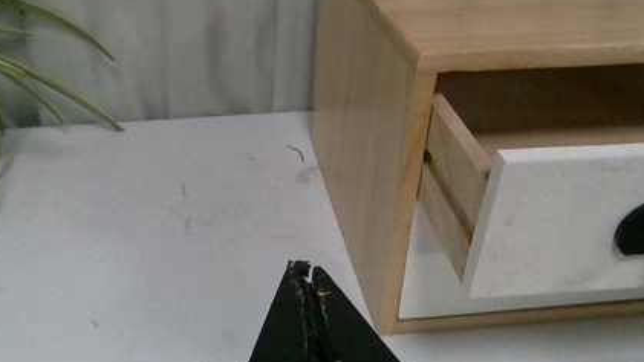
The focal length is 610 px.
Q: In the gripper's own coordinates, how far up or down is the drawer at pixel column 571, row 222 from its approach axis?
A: It's 9.5 cm down in the gripper's frame.
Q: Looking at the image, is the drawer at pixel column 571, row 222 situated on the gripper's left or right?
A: Easy: right.
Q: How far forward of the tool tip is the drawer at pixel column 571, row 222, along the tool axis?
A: Still 13.2 cm.
